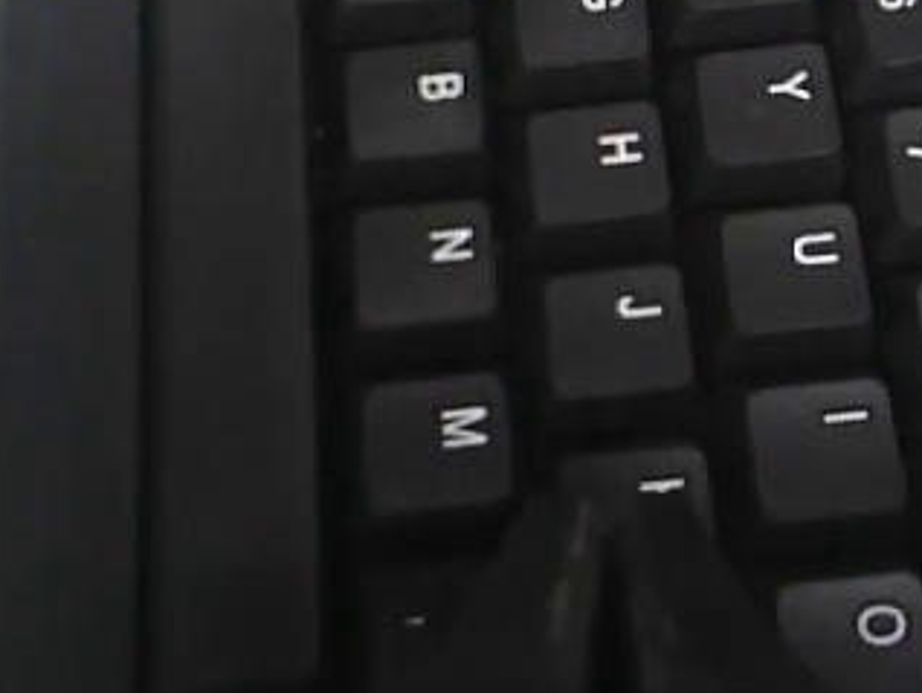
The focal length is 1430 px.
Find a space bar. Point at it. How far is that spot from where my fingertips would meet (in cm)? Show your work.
Where the fingertips would meet: at (607, 674), depth ~ 12.0 cm
Space bar: at (233, 505), depth ~ 13.9 cm
Ahead = object depth - fingertip depth = 13.9 - 12.0 = 1.9 cm
Right of the fingertips ~ -3.6 cm
Down from the fingertips ~ -1.1 cm
Distance = sqrt(ahead**2 + right**2 + down**2) = sqrt(1.9**2 + (-3.6)**2 + (-1.1)**2) = 4.2 cm
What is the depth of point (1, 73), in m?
0.161
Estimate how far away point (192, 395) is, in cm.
14.3
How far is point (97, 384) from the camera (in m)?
0.146
